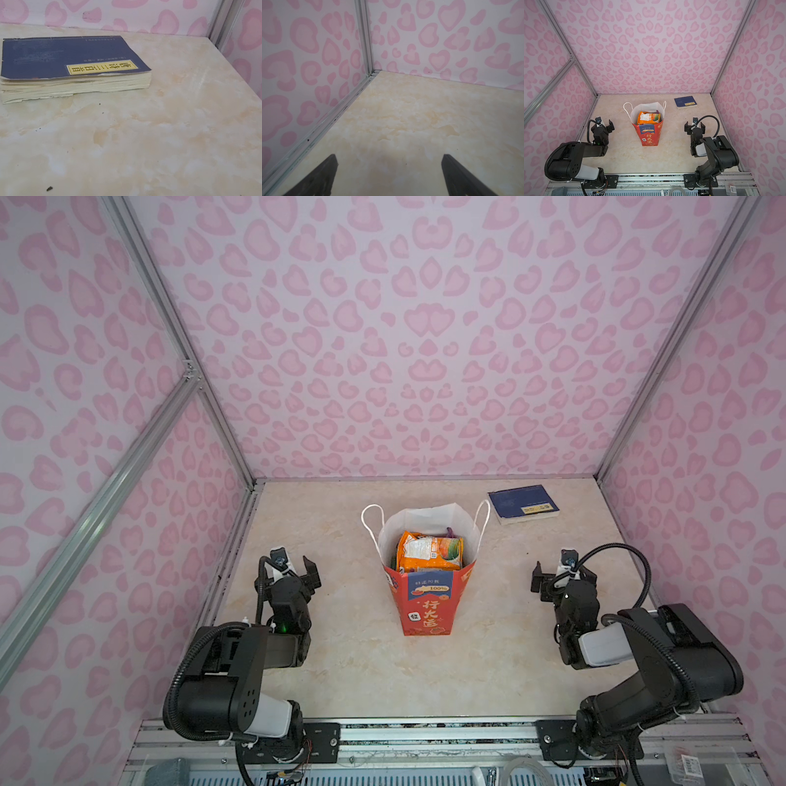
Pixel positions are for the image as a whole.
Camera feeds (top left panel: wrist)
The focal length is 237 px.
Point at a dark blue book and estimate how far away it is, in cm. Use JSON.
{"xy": [71, 68], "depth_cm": 30.6}
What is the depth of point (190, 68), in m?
0.381
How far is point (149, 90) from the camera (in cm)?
32.1
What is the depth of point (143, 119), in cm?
27.8
